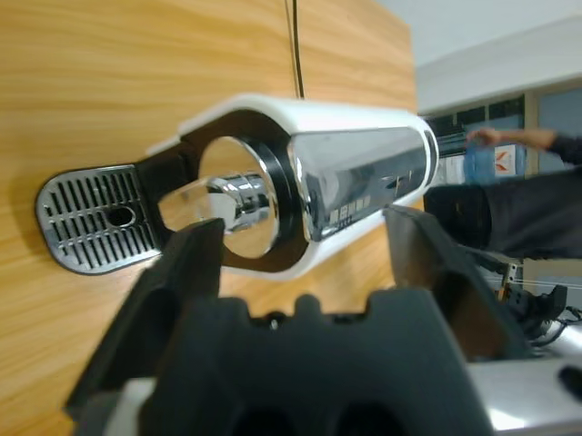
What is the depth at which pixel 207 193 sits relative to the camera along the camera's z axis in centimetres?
12.6

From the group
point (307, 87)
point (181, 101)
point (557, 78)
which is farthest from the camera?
point (557, 78)

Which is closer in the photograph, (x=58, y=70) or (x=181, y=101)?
(x=58, y=70)

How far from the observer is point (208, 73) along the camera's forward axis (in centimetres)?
31.2

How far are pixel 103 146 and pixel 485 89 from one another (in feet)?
7.273

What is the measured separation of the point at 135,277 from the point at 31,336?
84 mm

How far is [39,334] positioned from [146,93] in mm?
231

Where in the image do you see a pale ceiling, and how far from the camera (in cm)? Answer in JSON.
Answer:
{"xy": [491, 27], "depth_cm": 150.6}

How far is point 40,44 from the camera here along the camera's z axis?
0.658 feet

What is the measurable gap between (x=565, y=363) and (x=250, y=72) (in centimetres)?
40.7

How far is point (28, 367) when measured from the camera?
20.1 centimetres

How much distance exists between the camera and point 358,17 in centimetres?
56.4

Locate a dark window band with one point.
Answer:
(509, 109)

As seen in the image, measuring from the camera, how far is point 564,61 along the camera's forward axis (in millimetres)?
1472

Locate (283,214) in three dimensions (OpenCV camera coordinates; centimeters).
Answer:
(-0.7, -1.0, 13.2)

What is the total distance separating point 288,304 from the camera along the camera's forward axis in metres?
0.428

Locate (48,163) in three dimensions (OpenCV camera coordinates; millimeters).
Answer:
(-195, -57, 209)

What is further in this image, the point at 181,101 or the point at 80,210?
the point at 181,101

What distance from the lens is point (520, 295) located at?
1.293 ft
